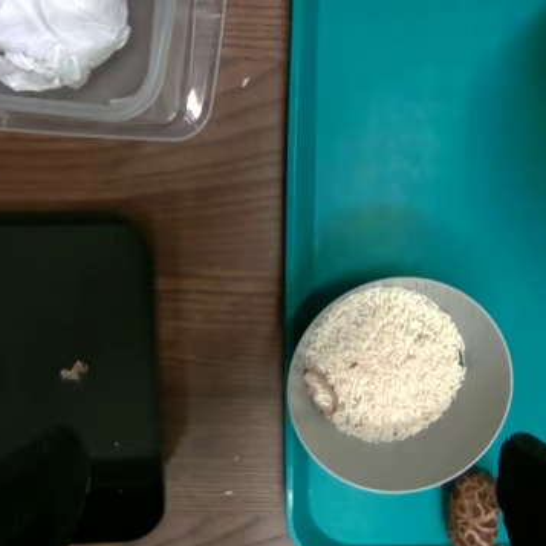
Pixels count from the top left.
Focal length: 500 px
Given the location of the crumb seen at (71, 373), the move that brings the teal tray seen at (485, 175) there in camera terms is 24.7 cm left, 11.8 cm down and 0.4 cm forward.
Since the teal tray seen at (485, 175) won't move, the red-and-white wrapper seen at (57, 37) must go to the right in the image to meet it.
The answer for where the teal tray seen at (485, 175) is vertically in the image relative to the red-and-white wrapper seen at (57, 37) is down.
